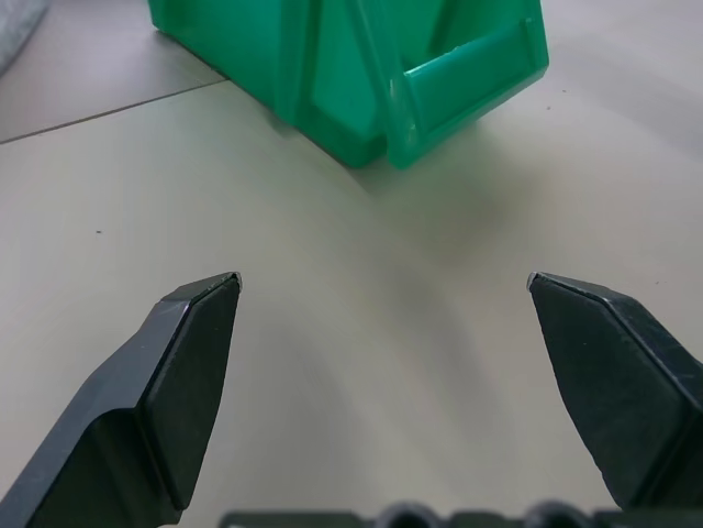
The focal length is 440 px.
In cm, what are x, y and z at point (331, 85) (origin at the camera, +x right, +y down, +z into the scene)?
(-0.8, -6.9, 16.6)

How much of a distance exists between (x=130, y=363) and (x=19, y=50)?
21.2 cm

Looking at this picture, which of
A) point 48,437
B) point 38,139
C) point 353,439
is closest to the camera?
point 48,437

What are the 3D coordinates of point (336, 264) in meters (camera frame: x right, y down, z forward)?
(-0.005, 0.000, 0.153)

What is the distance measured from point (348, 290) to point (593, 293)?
0.263 ft

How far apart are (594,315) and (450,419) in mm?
60

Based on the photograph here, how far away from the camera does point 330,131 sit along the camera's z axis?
0.597 feet

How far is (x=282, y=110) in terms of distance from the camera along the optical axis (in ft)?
0.61

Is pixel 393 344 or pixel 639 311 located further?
pixel 393 344

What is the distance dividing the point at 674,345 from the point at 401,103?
109mm

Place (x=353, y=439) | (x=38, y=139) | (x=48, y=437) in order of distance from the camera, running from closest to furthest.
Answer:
1. (x=48, y=437)
2. (x=353, y=439)
3. (x=38, y=139)

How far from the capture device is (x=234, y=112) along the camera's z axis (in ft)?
0.64

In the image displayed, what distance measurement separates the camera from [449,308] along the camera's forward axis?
0.15 m

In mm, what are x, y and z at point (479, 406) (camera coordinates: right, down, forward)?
(38, 42, 128)

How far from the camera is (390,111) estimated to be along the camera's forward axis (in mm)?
147

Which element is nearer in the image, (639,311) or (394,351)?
(639,311)

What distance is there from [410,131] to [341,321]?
0.228 ft

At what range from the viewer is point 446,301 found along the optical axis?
0.500ft

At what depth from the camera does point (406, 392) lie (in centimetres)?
12.9

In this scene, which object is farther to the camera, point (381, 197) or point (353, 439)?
point (381, 197)

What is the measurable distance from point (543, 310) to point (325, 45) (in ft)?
0.40

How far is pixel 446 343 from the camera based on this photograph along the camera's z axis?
141 millimetres

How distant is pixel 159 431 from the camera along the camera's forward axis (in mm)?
61
